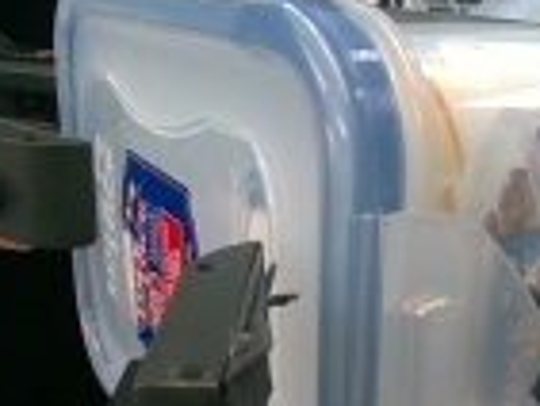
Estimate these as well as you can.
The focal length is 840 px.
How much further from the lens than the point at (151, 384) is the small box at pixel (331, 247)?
Roughly 0.02 m farther from the camera.

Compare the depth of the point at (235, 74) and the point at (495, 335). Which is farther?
The point at (235, 74), by depth.

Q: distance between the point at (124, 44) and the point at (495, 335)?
roughly 0.11 m

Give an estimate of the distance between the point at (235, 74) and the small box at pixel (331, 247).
Approximately 0.04 m.

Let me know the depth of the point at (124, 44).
Depth: 0.17 m.

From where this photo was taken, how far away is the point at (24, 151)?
0.17 m from the camera.

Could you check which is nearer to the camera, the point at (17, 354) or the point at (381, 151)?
It's the point at (381, 151).

